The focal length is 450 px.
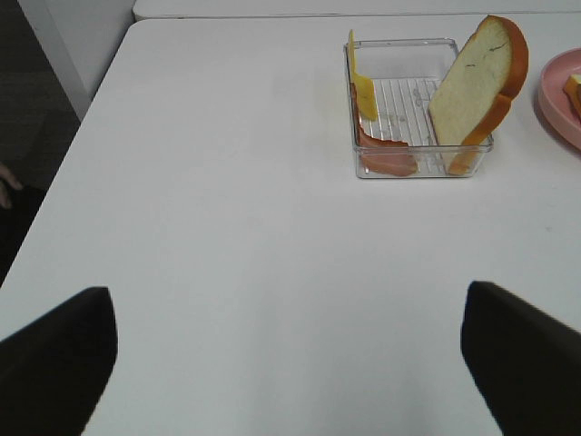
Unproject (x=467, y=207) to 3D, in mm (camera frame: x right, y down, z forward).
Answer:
(176, 9, 444)

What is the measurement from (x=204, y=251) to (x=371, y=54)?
0.323m

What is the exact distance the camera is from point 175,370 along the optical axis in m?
0.350

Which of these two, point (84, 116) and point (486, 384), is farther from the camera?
point (84, 116)

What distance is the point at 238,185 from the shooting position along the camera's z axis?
0.471 m

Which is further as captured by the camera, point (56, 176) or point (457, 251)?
point (56, 176)

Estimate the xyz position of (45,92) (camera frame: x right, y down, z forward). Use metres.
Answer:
(-0.963, -0.420, 1.794)

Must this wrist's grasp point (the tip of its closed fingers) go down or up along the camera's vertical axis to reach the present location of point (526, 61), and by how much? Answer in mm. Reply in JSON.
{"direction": "up", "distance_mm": 149}

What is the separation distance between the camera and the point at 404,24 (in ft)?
2.178

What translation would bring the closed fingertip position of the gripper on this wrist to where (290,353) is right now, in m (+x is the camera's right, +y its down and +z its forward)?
(0.001, 0.091, 0.234)

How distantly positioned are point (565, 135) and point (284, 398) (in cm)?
40.0

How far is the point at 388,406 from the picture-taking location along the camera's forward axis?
1.074 ft

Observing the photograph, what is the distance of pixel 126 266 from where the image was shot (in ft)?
1.349

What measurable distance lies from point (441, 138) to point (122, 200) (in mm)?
344

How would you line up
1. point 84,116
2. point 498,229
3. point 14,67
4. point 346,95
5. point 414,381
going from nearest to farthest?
point 414,381, point 498,229, point 346,95, point 84,116, point 14,67

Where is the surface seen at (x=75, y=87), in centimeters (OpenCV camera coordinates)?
(-26.7, -13.9, 56.8)

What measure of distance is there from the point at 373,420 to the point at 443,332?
0.091 metres

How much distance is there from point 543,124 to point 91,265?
0.505 m

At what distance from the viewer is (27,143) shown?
1.605 meters

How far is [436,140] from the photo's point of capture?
505 millimetres

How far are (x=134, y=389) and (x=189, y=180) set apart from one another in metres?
0.213

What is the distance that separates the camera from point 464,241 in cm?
41.9

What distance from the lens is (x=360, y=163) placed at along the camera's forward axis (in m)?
0.462

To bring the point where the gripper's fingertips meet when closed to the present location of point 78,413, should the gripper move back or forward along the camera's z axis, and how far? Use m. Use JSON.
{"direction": "back", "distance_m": 0.019}

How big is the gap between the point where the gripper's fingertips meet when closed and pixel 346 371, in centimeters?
24.9

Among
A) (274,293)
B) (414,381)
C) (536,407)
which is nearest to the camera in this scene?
(536,407)

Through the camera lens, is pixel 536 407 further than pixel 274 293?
No
